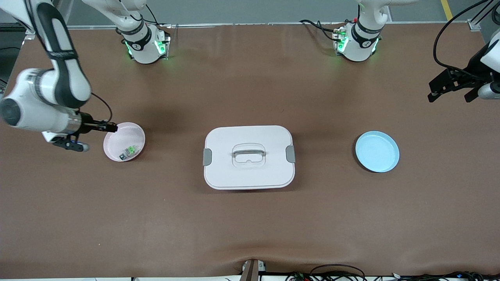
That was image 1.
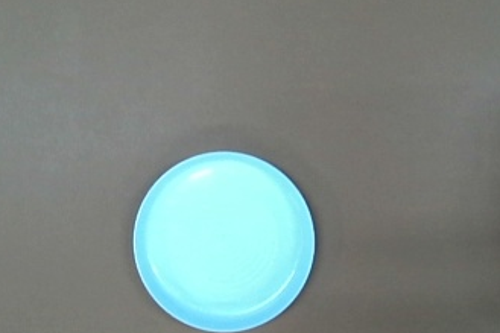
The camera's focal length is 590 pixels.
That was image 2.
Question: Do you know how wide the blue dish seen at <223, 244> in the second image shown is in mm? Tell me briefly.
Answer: Looks like 188 mm.

